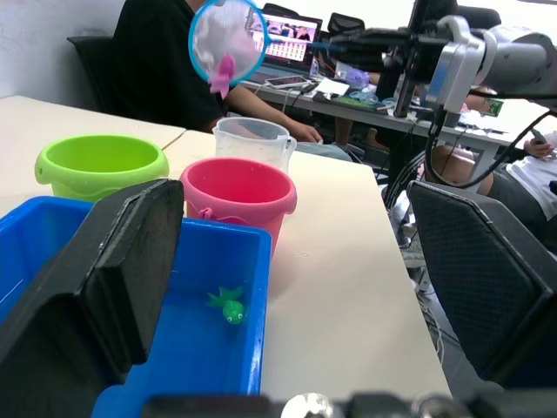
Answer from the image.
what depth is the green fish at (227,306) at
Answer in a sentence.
I'd estimate 291 millimeters.
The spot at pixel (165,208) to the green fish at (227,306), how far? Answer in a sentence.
The distance is about 225 millimeters.
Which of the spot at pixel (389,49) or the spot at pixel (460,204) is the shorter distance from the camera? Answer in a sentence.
That's the spot at pixel (460,204).
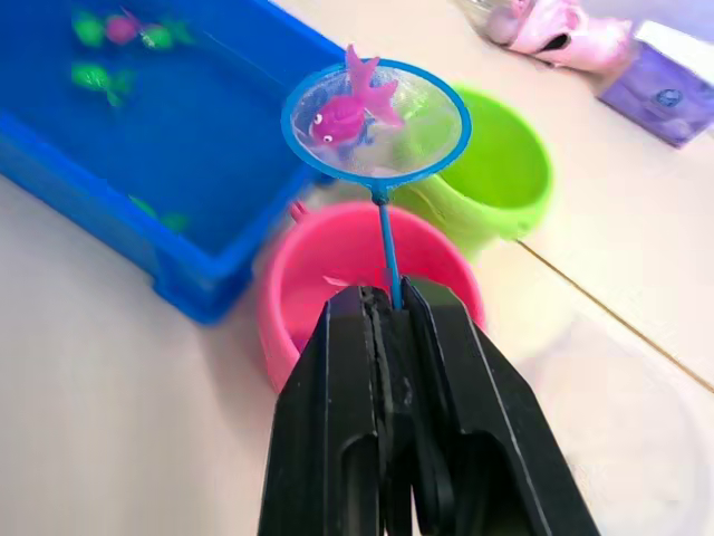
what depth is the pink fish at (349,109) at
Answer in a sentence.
I'd estimate 181 millimeters.
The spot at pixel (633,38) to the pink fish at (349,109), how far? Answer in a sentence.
The distance is about 531 millimeters.
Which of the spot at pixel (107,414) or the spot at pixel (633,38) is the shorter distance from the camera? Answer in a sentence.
That's the spot at pixel (107,414).
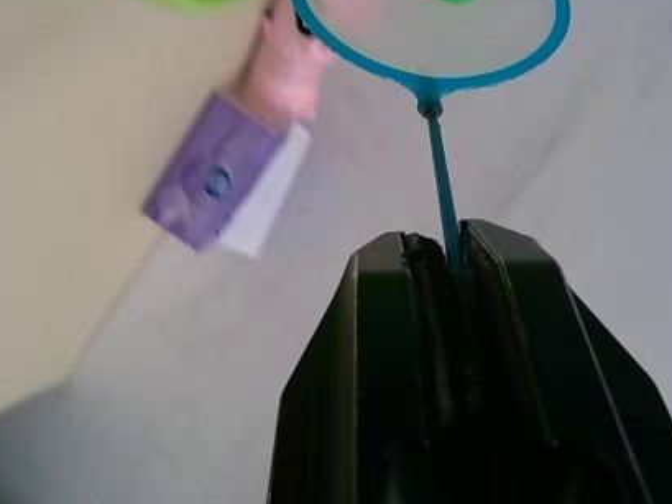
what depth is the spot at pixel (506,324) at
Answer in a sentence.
I'd estimate 66 millimeters.
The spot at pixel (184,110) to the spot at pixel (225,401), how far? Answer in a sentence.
The distance is about 341 millimeters.
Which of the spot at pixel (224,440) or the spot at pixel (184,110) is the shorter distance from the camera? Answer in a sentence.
That's the spot at pixel (184,110).
